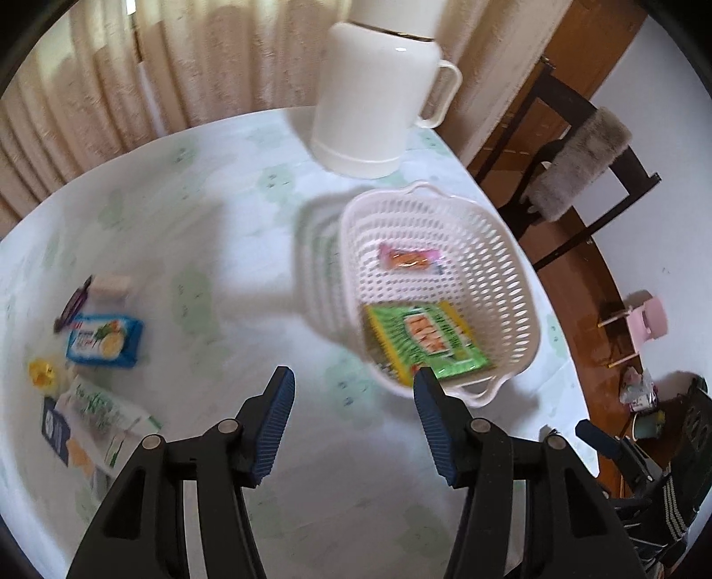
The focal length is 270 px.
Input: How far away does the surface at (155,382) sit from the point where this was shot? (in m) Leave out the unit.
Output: 0.186
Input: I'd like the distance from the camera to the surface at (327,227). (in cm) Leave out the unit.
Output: 27.2
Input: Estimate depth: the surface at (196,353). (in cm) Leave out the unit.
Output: 20.4
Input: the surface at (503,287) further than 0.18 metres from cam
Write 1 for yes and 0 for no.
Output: 1
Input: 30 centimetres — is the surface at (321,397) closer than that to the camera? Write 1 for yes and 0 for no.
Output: 1
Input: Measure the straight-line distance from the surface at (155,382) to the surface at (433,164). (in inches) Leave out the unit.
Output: 16.7
